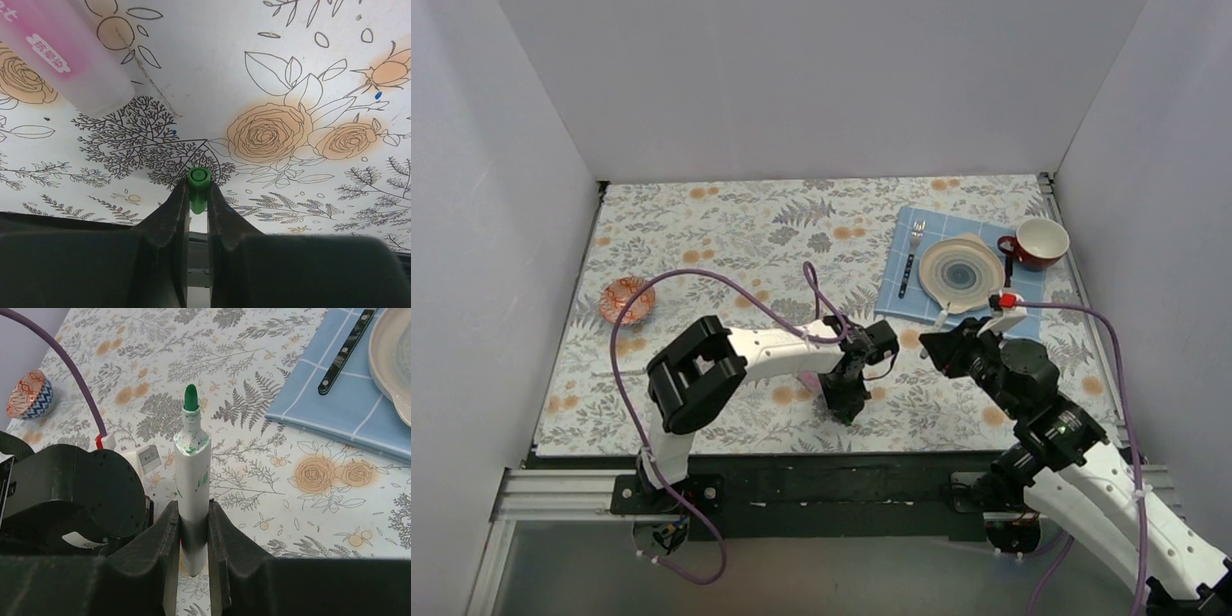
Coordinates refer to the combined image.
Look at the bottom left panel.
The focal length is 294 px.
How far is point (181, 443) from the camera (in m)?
0.094
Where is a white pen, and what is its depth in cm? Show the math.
Location: (191, 475)
Edges: (176, 480), (209, 480)
Span in pixels = 209 - 176 = 33 px
Real span: about 1.2 cm
Distance from the camera = focal length * real span / span in pixels = 294 * 1.2 / 33 = 10.7 cm
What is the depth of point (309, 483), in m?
0.313
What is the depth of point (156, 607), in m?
0.059
